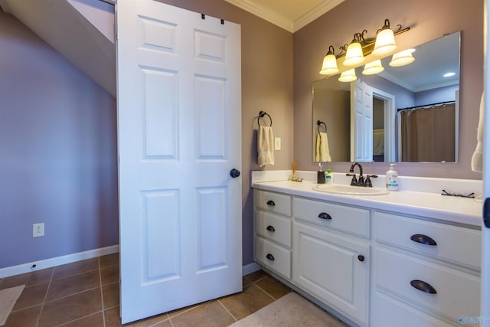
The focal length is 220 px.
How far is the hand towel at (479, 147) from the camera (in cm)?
96.9
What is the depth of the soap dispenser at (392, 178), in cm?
146.5
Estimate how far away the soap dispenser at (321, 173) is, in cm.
193.4
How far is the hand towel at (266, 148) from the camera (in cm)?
198.6
